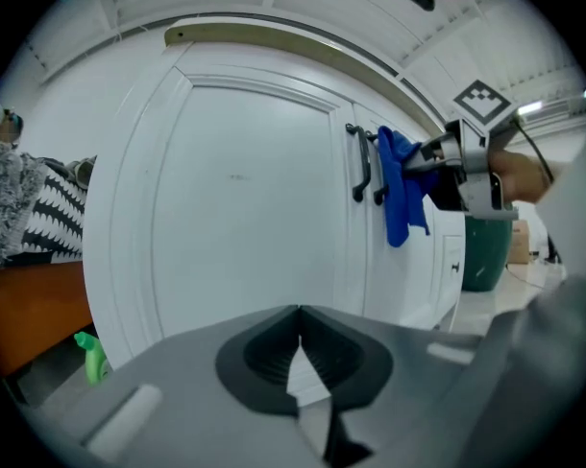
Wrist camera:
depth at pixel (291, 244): 14.7 centimetres
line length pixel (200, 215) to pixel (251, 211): 4.8 centimetres
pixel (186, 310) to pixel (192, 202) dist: 10.2 centimetres
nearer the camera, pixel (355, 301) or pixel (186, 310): Pixel (186, 310)
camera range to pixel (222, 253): 12.5 centimetres
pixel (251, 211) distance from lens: 13.5 centimetres
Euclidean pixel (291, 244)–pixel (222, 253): 6.8 centimetres
